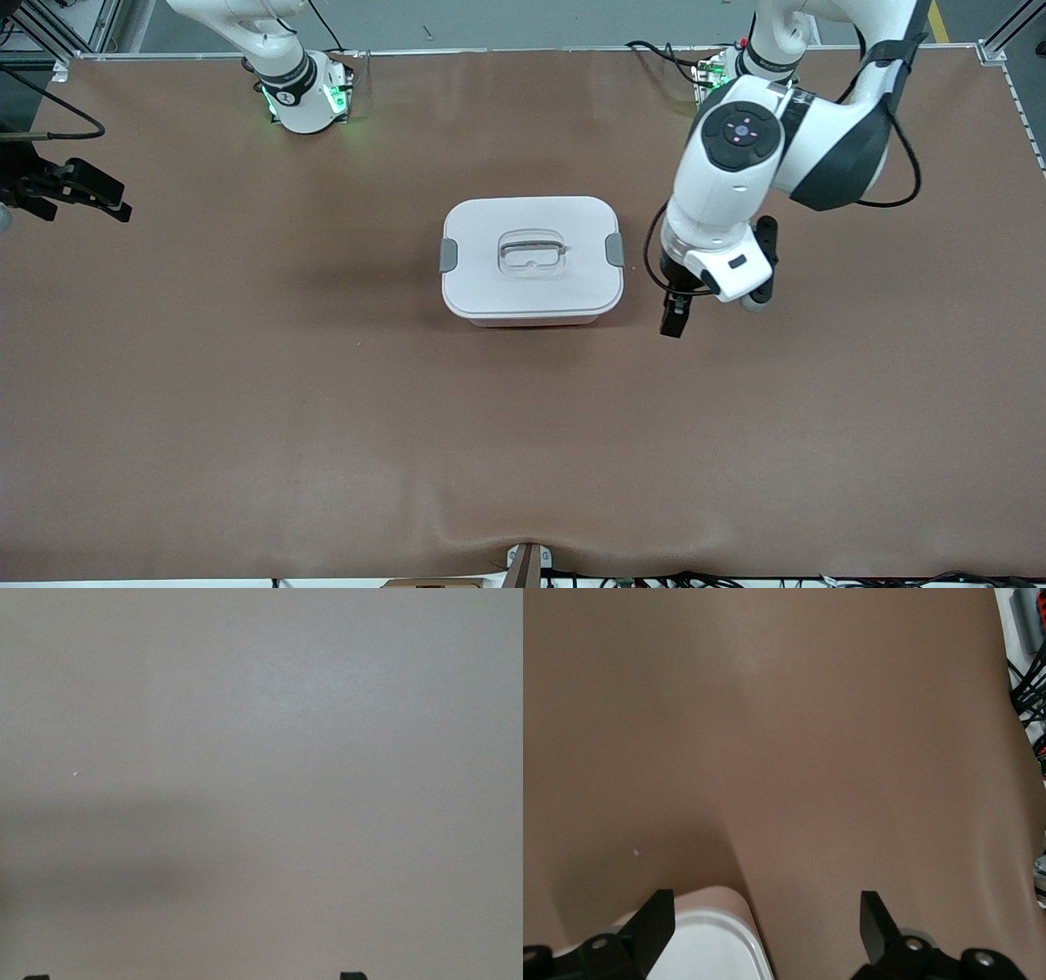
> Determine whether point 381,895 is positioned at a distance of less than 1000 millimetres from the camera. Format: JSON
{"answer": true}
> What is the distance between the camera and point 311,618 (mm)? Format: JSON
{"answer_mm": 600}
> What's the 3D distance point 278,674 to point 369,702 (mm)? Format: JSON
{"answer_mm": 117}
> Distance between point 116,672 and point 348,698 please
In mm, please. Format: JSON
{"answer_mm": 286}
